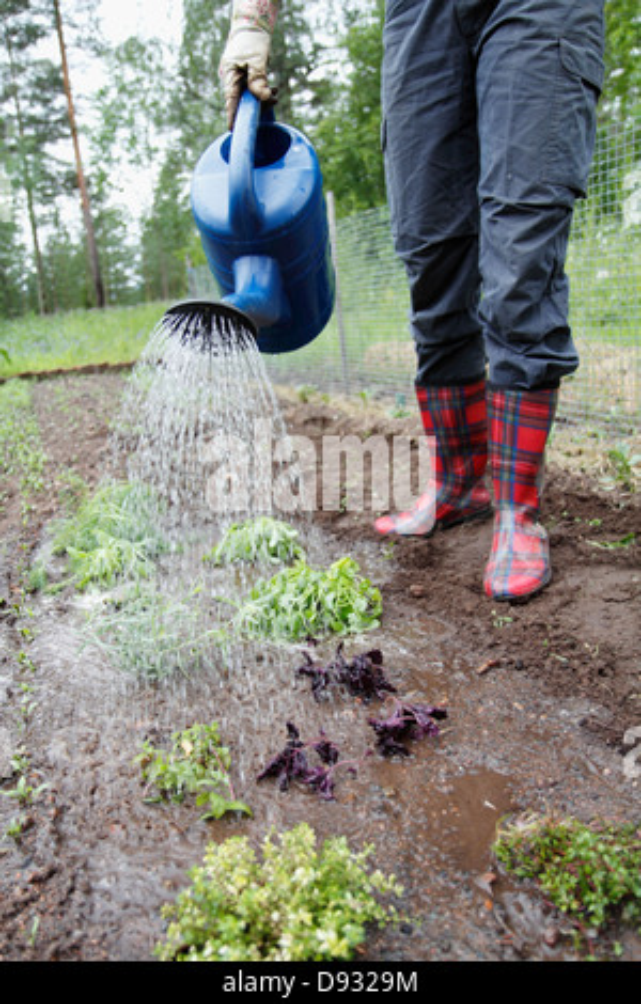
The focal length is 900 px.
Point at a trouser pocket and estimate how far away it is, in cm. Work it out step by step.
Position in the image: (573, 116)
Opposite edges: (567, 186), (580, 48)
Apparent size = sqrt((580 - 567)^2 + (186 - 48)^2) = 139 px
Physical size: about 19.8 cm
Distance = focal length * physical size / apparent size = 900 * 19.8 / 139 = 128.2 cm
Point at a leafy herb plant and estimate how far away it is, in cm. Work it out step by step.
Position in the image: (278, 902)
Opposite edges: (167, 919), (396, 883)
Apparent size = sqrt((396 - 167)^2 + (919 - 883)^2) = 232 px
Physical size: about 23.0 cm
Distance = focal length * physical size / apparent size = 900 * 23.0 / 232 = 89.2 cm
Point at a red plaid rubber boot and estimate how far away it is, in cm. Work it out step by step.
Position in the image: (518, 492)
Opposite edges: (516, 599), (520, 391)
Apparent size = sqrt((520 - 516)^2 + (599 - 391)^2) = 208 px
Physical size: about 33.3 cm
Distance = focal length * physical size / apparent size = 900 * 33.3 / 208 = 144.1 cm
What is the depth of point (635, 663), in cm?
124.2
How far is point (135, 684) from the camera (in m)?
1.296
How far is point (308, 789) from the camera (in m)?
1.080
